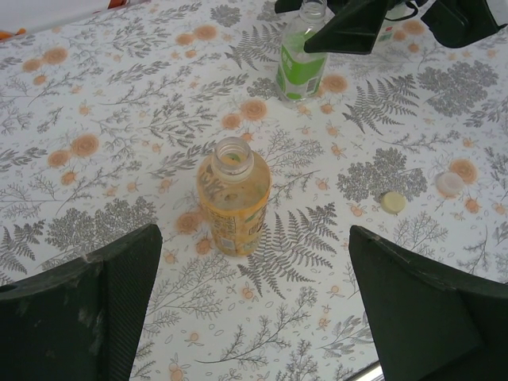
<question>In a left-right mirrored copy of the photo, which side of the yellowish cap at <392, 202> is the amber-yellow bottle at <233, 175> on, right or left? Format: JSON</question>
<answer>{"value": "right"}</answer>
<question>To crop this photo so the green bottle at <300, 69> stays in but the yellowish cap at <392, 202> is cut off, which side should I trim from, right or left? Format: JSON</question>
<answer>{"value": "right"}</answer>
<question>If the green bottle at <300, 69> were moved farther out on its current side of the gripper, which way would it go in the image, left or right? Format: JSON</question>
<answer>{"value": "right"}</answer>
